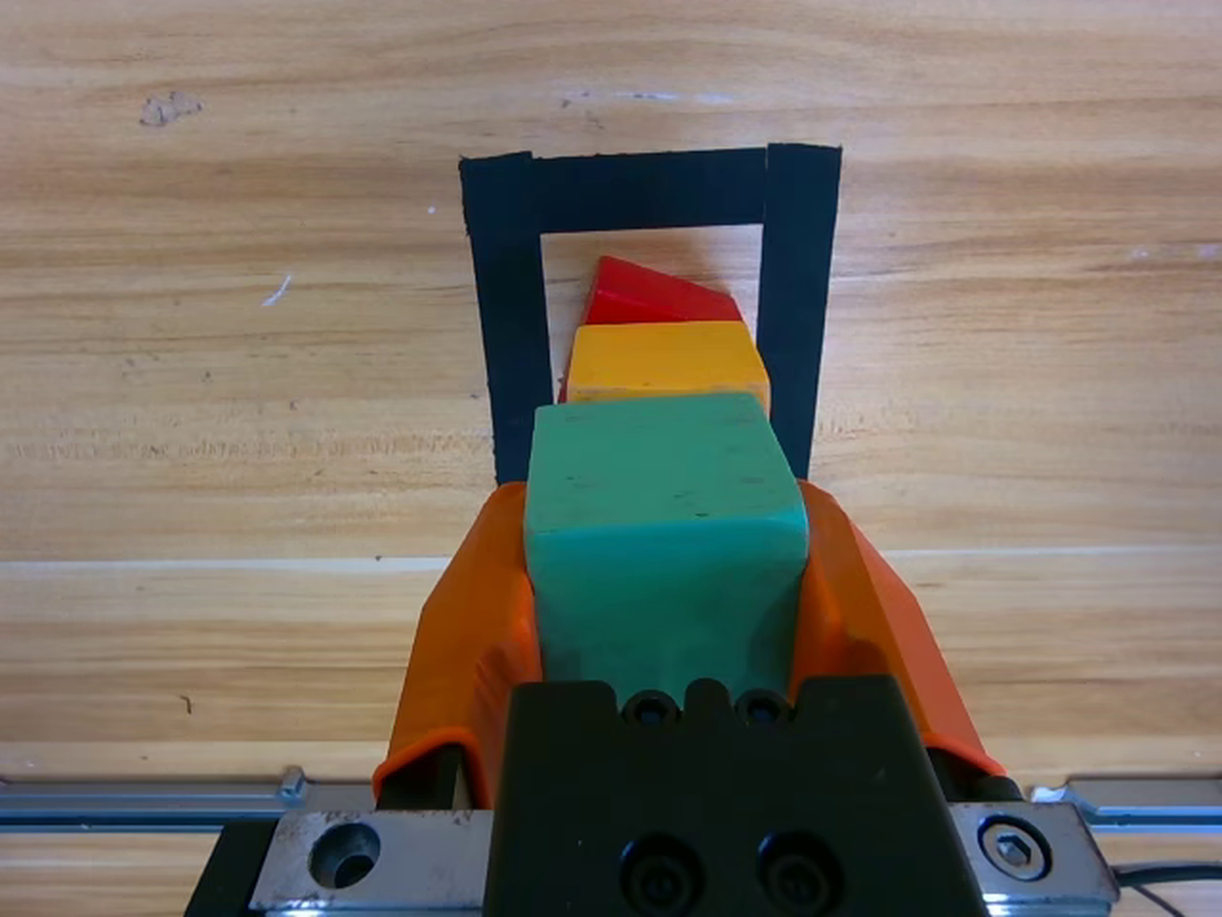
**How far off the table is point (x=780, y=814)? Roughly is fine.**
173 mm

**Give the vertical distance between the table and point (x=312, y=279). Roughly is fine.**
0 mm

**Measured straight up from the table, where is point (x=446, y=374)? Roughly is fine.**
0 mm

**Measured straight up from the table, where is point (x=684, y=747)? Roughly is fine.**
166 mm

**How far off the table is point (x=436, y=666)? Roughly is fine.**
145 mm

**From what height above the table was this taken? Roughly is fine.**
217 mm

